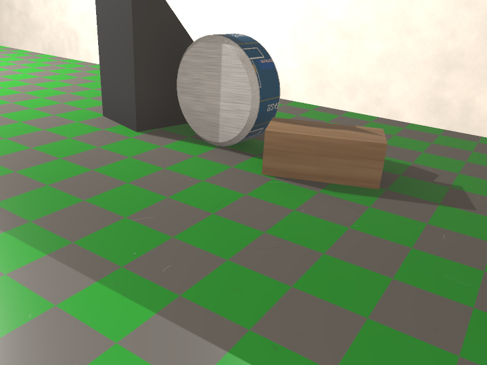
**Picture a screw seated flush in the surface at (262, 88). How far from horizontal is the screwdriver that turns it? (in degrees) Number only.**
11

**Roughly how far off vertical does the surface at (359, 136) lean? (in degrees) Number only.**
90

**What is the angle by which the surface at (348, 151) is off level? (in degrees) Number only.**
90

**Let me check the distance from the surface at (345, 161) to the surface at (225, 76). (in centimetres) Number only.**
11

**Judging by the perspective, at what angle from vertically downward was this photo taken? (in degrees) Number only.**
67

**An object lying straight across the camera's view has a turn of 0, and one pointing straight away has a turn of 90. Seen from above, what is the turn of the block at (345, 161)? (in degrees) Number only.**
12

